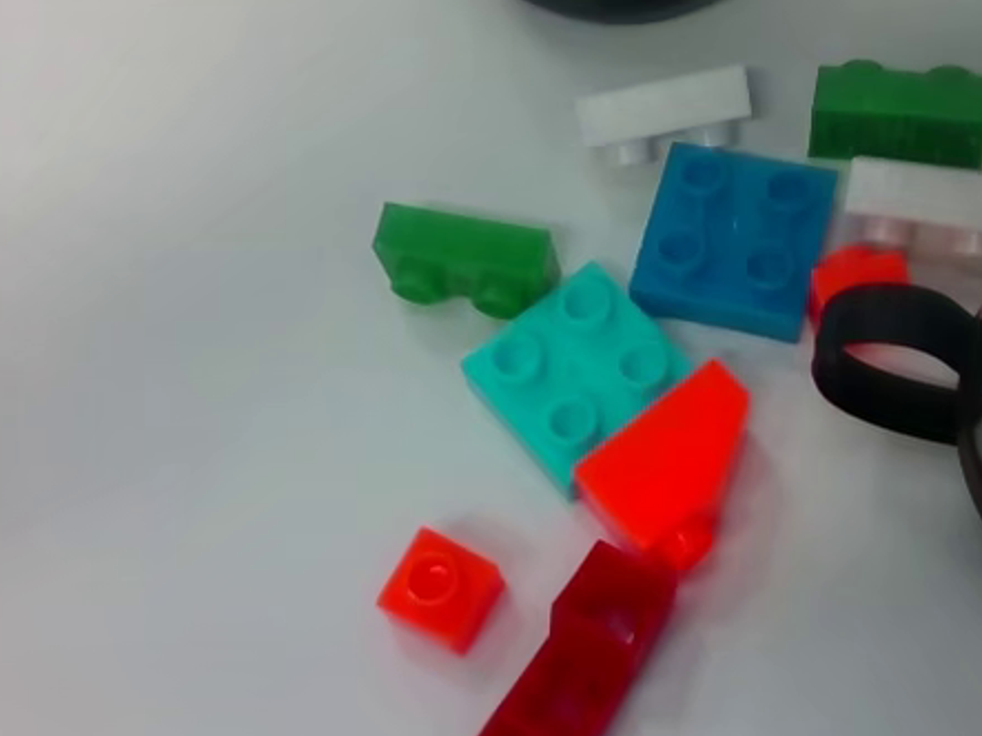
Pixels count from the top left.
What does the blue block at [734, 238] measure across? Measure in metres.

Something like 0.030 metres.

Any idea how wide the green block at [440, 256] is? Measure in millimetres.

About 14 millimetres, judging by the image.

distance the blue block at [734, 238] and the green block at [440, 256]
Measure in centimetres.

roughly 5.3 centimetres

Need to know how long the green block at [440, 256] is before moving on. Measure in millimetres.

It's 33 millimetres long.

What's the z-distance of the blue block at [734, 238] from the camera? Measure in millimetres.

About 240 millimetres from the camera.

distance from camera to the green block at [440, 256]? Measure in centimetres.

The green block at [440, 256] sits about 24.3 centimetres away.

